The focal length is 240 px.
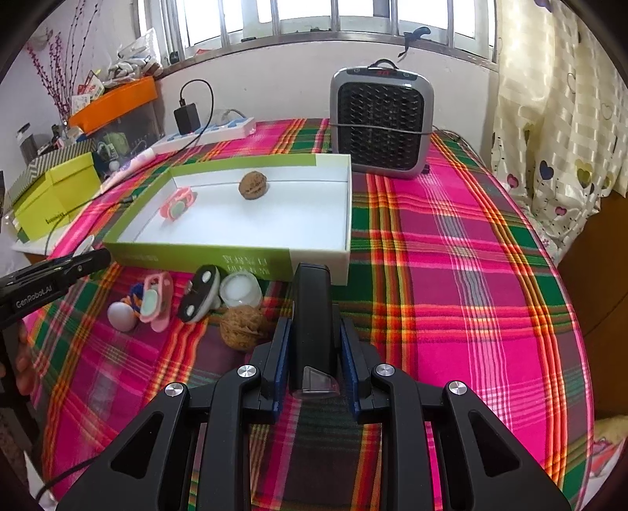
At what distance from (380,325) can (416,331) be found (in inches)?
0.99

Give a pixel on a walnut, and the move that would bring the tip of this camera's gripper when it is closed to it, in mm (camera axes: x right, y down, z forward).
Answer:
(243, 326), offset (-41, 0, 4)

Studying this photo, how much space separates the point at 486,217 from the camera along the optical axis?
21.9cm

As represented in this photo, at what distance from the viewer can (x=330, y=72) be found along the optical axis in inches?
17.24

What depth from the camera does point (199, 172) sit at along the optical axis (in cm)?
27.4

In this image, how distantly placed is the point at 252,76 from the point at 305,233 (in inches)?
20.66

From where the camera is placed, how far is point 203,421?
0.063 m

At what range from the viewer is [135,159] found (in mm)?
379

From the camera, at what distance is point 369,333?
147 mm

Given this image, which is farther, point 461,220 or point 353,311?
point 461,220

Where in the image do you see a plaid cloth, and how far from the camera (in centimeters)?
(451, 275), 17.1 centimeters

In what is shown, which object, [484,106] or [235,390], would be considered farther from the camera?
[484,106]

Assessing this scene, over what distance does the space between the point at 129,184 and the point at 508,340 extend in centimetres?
58.1

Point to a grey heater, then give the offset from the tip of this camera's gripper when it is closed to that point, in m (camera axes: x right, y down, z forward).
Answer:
(382, 122), offset (0.074, -0.188, 0.091)

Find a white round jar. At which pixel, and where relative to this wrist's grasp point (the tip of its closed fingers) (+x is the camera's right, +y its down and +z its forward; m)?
[240, 290], offset (-0.048, -0.019, 0.025)

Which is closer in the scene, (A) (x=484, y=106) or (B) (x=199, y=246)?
(B) (x=199, y=246)

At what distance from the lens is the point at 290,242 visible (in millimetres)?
205

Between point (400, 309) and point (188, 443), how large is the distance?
14.6 centimetres

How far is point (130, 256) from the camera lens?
0.615 feet

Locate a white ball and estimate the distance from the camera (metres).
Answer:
(122, 317), 0.141 metres

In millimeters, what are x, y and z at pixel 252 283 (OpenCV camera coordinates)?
(-40, 13, 157)

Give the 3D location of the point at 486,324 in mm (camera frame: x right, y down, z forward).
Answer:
(127, 44, 139)
